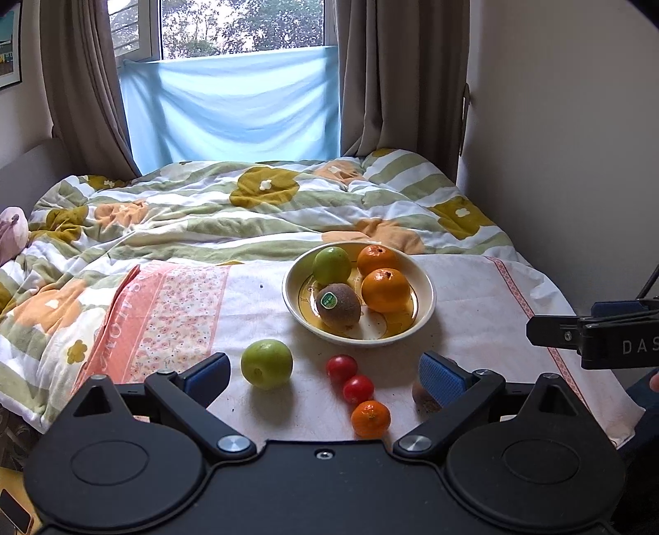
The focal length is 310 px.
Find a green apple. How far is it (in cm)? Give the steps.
Position in the image: (331, 265)
Edge pixels: (312, 268), (351, 262)
Span in the image = √((351 − 312)² + (268 − 262)²) = 39 px
Actual span ≈ 5.4 cm
Distance = focal length × actual span ÷ span in the image = 310 × 5.4 ÷ 39 = 42.9 cm
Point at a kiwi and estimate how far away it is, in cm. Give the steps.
Position in the image: (339, 307)
Edge pixels: (326, 286), (351, 327)
Span in the image = √((351 − 326)² + (327 − 286)²) = 48 px
Actual span ≈ 5.7 cm
Distance = focal length × actual span ÷ span in the image = 310 × 5.7 ÷ 48 = 36.8 cm
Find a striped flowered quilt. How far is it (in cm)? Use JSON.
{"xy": [246, 214], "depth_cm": 93.7}
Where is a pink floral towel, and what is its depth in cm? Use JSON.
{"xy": [164, 312], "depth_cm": 40.0}
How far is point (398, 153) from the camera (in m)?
1.182
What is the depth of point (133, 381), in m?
0.309
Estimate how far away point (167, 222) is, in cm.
93.7
